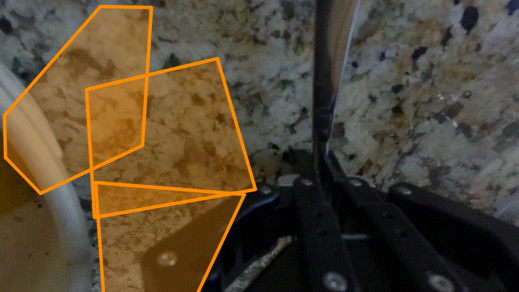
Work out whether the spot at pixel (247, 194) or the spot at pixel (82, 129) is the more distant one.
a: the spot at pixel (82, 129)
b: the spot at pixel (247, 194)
a
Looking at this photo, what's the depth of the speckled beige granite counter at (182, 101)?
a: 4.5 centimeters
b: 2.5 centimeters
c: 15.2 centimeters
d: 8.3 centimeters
c
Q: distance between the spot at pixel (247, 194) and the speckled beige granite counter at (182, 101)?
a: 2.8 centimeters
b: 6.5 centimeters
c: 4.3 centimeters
b
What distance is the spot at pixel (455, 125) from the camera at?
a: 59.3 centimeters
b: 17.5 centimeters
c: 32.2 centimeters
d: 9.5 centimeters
b
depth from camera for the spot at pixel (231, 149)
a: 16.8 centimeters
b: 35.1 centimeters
a
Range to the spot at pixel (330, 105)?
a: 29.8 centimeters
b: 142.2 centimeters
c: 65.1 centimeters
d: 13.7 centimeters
d
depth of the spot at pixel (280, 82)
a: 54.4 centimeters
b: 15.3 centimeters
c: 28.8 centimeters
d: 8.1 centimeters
b
